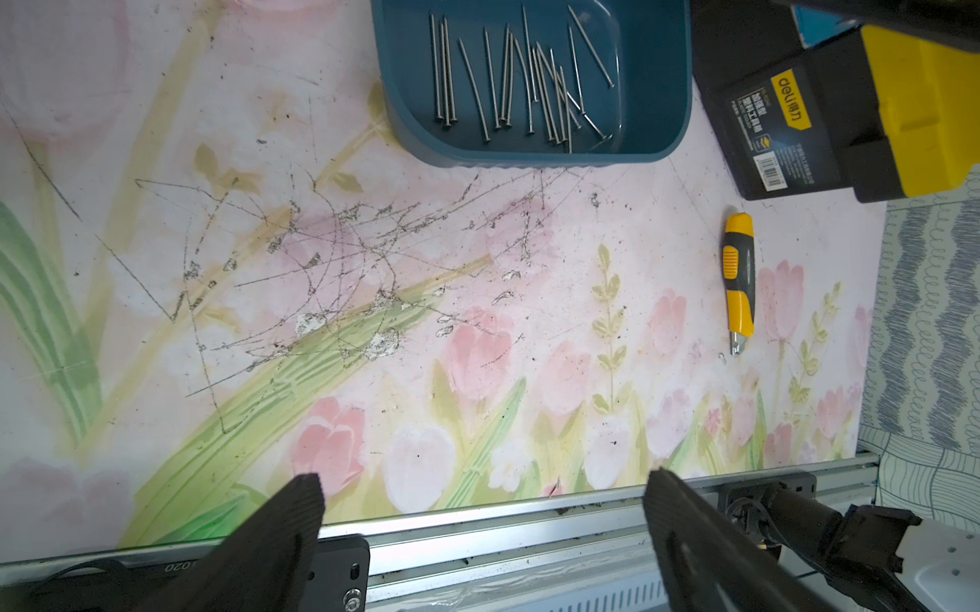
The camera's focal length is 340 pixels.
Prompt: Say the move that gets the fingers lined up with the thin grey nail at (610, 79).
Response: right by 11.9 cm; up by 11.4 cm

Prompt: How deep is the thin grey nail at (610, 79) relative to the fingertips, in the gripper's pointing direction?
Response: 31.1 cm

